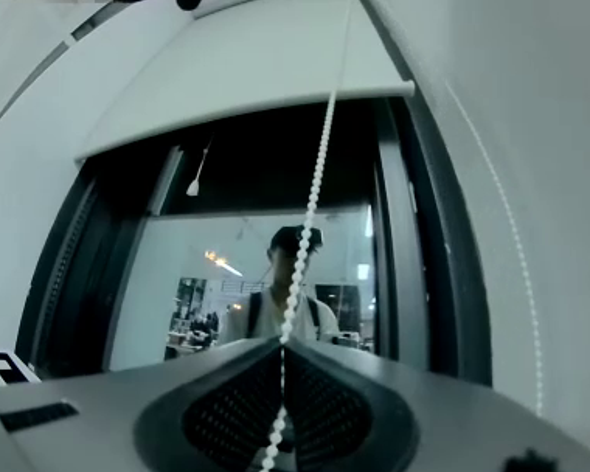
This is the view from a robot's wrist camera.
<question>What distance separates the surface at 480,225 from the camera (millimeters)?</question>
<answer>~196 millimetres.</answer>
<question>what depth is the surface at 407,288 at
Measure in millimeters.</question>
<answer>~241 millimetres.</answer>
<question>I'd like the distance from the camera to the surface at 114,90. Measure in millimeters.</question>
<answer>~512 millimetres.</answer>
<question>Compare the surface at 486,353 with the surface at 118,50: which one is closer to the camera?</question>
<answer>The surface at 486,353.</answer>
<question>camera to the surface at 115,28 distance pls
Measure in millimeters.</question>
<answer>~460 millimetres.</answer>
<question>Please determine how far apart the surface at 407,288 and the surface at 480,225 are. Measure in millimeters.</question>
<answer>~98 millimetres.</answer>
